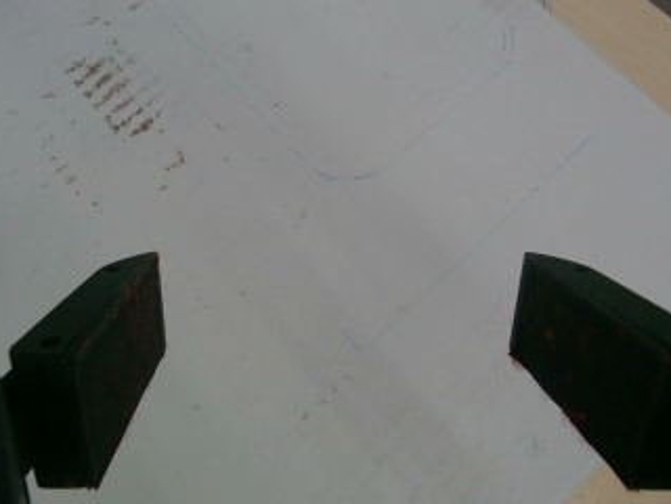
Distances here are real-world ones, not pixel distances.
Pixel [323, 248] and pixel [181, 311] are 9.2 cm apart.
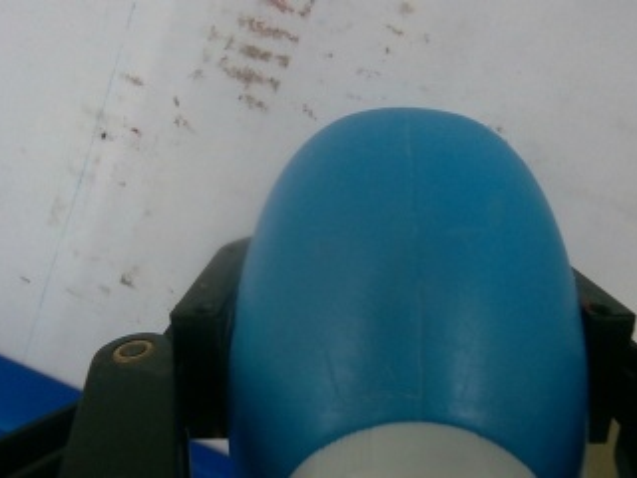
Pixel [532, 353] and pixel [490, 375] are 0.9 cm apart.
